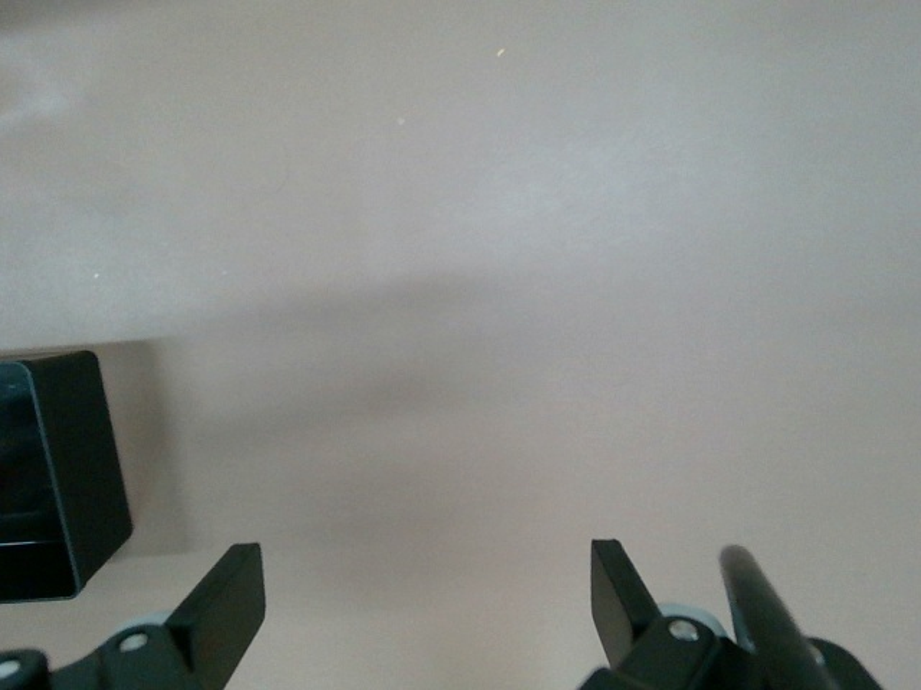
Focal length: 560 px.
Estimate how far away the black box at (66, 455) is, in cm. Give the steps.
Actual size ~ 24.6 cm
Endpoints: (66, 355), (66, 597)
Apparent size = 597 - 355 = 242 px
Distance = focal length * actual size / apparent size = 560 * 24.6 / 242 = 56.9 cm
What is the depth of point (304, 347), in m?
0.597
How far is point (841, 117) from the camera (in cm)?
53.2
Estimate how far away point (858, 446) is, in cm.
59.1
